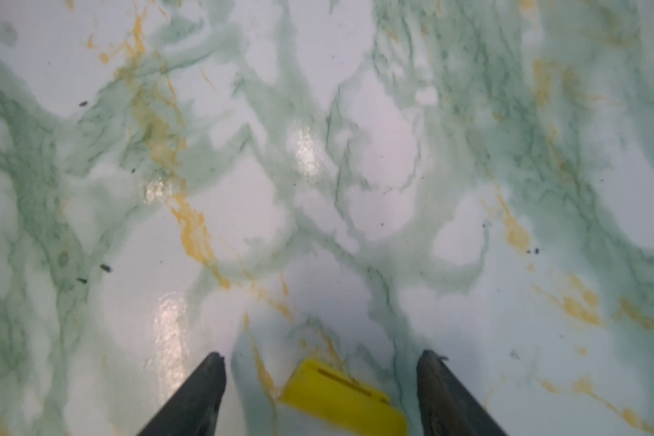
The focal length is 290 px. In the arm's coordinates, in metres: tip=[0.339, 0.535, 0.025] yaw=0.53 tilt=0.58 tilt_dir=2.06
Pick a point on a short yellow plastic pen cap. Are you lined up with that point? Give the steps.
Short yellow plastic pen cap: at (344, 402)
Spot straight below the gripper: (313, 364)
Gap right in the picture ~ 0.010 m
Gap up in the picture ~ -0.011 m
Picture right, in the arm's axes = (cos(yaw), sin(yaw)) = (cos(0.53), sin(0.53)) = (0.863, 0.506)
Picture up, in the arm's axes = (-sin(yaw), cos(yaw)) = (-0.506, 0.863)
Move = gap right * picture right + gap up * picture up = 0.010 * (0.863, 0.506) + (-0.011) * (-0.506, 0.863) = (0.014, -0.004) m
Goal = tip + move = (0.339, 0.535) + (0.014, -0.004) = (0.353, 0.531) m
Length of the move = sqrt(0.014**2 + (-0.004)**2) = 0.015 m
Lined up (within 0.02 m)? 0.015 < 0.02, so yes
